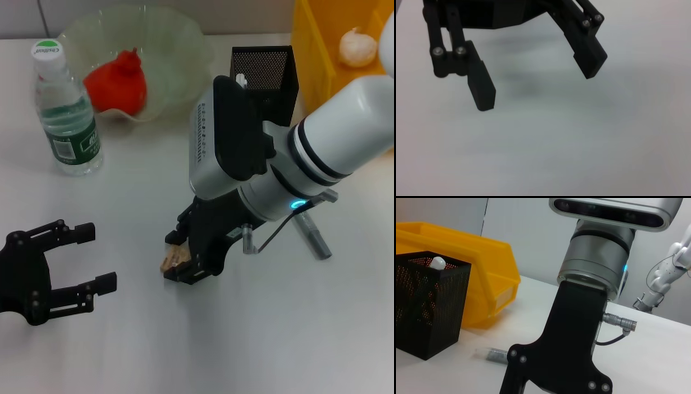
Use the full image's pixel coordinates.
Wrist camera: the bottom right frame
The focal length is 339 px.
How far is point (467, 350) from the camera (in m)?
0.440
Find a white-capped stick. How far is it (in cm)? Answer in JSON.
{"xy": [437, 262], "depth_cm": 37.6}
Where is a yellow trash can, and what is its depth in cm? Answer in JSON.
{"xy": [473, 260], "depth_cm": 47.7}
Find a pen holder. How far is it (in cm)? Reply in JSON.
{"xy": [423, 302], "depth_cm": 38.8}
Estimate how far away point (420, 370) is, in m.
0.375
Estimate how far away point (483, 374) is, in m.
0.393
